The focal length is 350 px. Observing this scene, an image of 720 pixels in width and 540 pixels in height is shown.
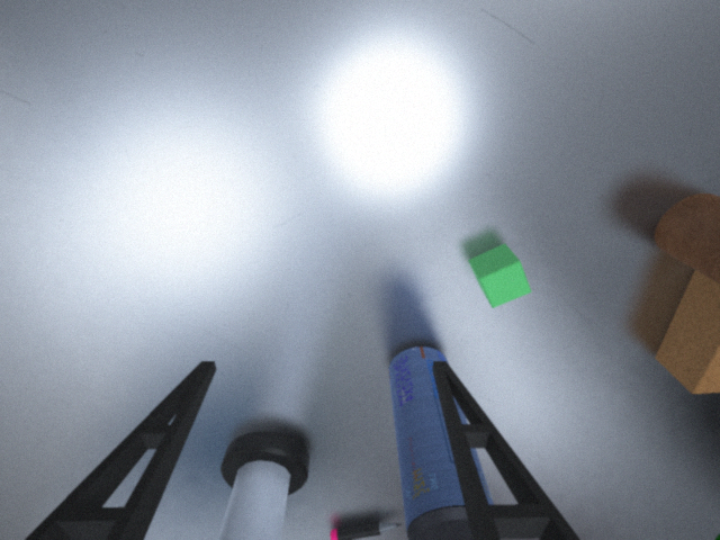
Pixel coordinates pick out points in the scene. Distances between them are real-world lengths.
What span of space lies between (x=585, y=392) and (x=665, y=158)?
218mm

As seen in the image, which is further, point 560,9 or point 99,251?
point 99,251

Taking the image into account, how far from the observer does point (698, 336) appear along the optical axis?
10.56 inches

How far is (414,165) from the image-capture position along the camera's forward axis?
226mm

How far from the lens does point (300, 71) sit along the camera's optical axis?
0.199m

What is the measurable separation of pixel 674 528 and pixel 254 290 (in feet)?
2.066

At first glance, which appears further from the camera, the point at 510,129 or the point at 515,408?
the point at 515,408

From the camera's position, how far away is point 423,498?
0.197m

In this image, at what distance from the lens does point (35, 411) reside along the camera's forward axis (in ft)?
1.105

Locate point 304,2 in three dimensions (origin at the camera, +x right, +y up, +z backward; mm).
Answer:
(-29, 140, -183)

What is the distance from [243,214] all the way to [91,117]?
0.101m

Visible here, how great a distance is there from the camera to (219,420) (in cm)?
34.7

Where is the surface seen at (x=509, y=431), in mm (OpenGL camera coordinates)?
(154, -167, -361)

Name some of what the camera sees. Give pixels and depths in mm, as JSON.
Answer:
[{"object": "block", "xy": [500, 276], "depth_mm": 235}, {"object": "can", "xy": [426, 450], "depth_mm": 218}, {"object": "marker", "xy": [362, 530], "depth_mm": 440}]

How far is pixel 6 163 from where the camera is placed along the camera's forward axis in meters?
0.222

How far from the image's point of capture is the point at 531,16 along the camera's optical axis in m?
0.188

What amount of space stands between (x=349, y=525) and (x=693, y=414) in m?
0.408

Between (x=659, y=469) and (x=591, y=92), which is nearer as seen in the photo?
(x=591, y=92)
